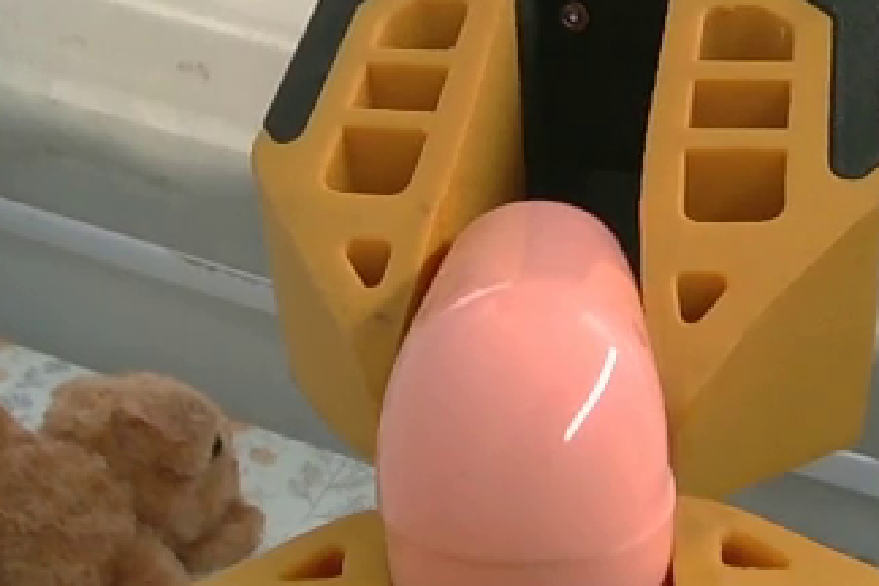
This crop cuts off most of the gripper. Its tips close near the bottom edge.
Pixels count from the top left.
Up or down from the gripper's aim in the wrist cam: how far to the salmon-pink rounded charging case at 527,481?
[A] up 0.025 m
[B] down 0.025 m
A

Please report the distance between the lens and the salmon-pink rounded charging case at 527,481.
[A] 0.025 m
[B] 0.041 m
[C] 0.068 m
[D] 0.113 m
C

